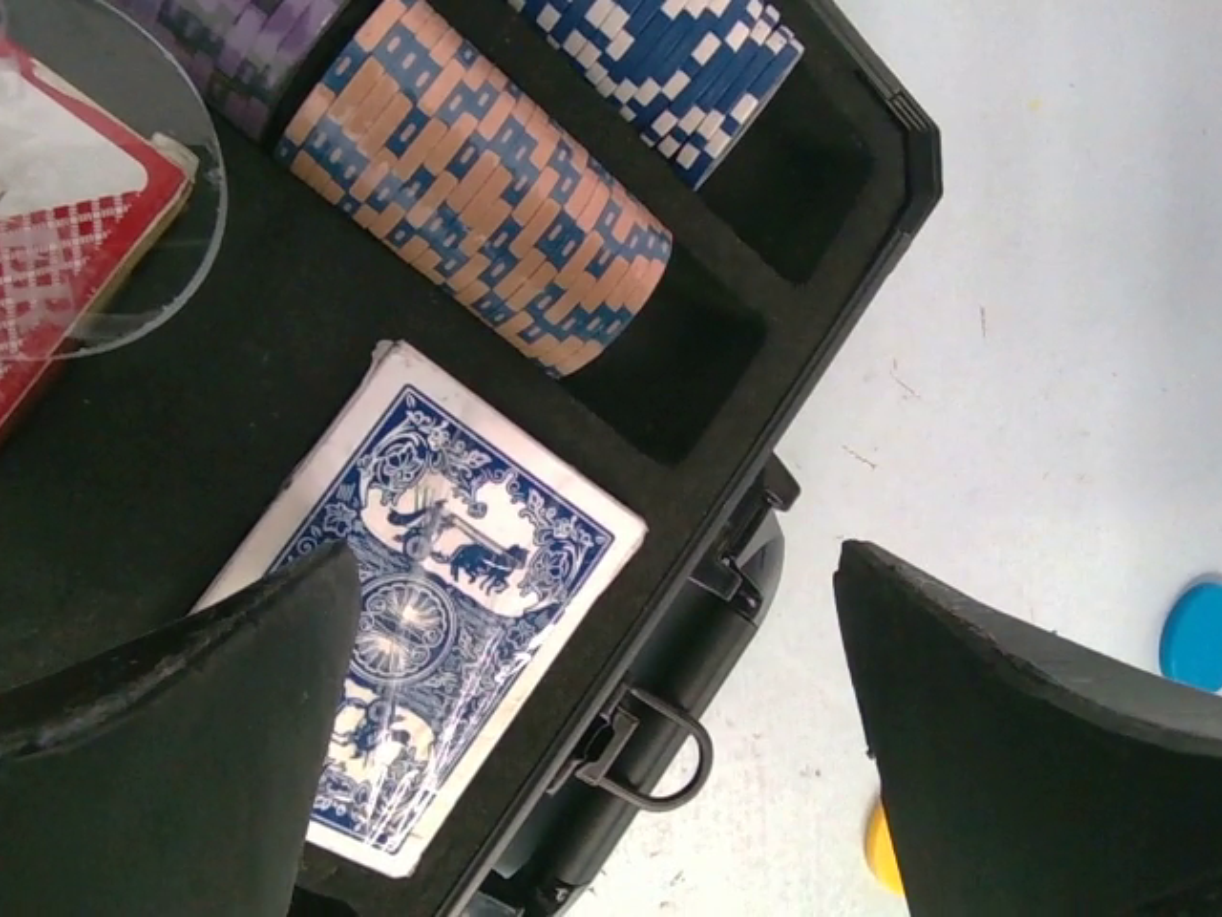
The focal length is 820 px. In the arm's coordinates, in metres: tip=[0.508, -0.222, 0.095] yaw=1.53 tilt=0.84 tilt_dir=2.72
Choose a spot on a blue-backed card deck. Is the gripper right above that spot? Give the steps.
Blue-backed card deck: at (489, 539)
Spot straight below the gripper: (555, 536)
Error right in the image ≈ -0.014 m
Error up in the image ≈ 0.000 m
Image right, in the arm's axes = (cos(yaw), sin(yaw)) = (cos(1.53), sin(1.53)) = (0.041, 0.999)
Image up, in the arm's axes = (-sin(yaw), cos(yaw)) = (-0.999, 0.041)
Move = error right × image right + error up × image up = -0.014 × (0.041, 0.999) + 0.000 × (-0.999, 0.041) = (-0.001, -0.014) m
Target = tip + move = (0.508, -0.222) + (-0.001, -0.014) = (0.507, -0.236) m
Length of the move = √((-0.001)² + (-0.014)²) = 0.014 m
Lined up (within 0.02 m)? 0.014 < 0.02, so yes
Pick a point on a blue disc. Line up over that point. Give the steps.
Blue disc: at (1209, 621)
Spot straight below the gripper: (555, 536)
Error right in the image ≈ 0.314 m
Error up in the image ≈ -0.074 m
Image right, in the arm's axes = (cos(yaw), sin(yaw)) = (cos(1.53), sin(1.53)) = (0.041, 0.999)
Image up, in the arm's axes = (-sin(yaw), cos(yaw)) = (-0.999, 0.041)
Move = error right × image right + error up × image up = 0.314 × (0.041, 0.999) + (-0.074) × (-0.999, 0.041) = (0.087, 0.311) m
Target = tip + move = (0.508, -0.222) + (0.087, 0.311) = (0.595, 0.089) m
Length of the move = √(0.087² + 0.311²) = 0.323 m
Lined up already (within 0.02 m)? 0.323 ≥ 0.02, so no
